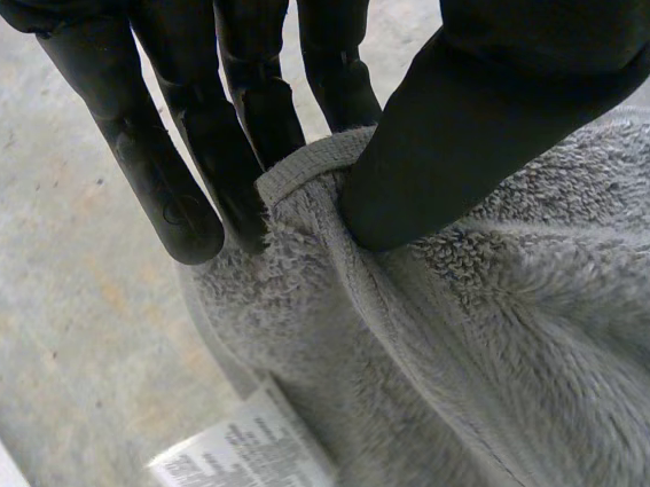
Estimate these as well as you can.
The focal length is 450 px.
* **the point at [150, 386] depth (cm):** 62.4
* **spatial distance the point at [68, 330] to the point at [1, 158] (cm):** 27.2
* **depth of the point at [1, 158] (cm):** 64.5
